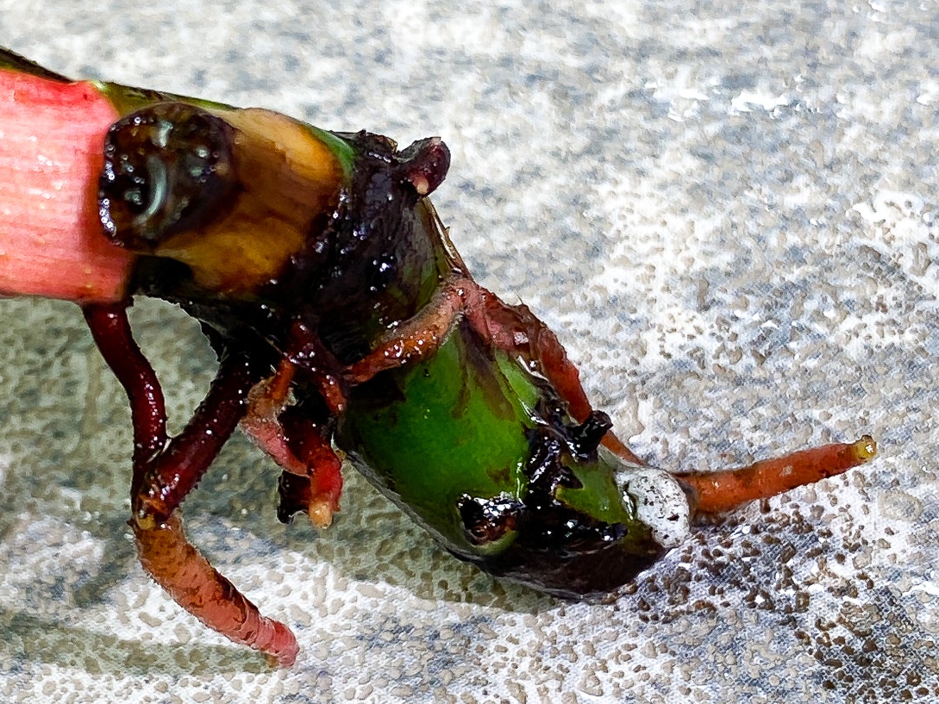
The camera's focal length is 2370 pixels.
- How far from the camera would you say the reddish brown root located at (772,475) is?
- Looking through the camera, the reddish brown root located at (772,475) is about 222 mm away.
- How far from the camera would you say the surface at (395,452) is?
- Looking through the camera, the surface at (395,452) is about 209 mm away.
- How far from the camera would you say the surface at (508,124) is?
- Looking through the camera, the surface at (508,124) is about 258 mm away.
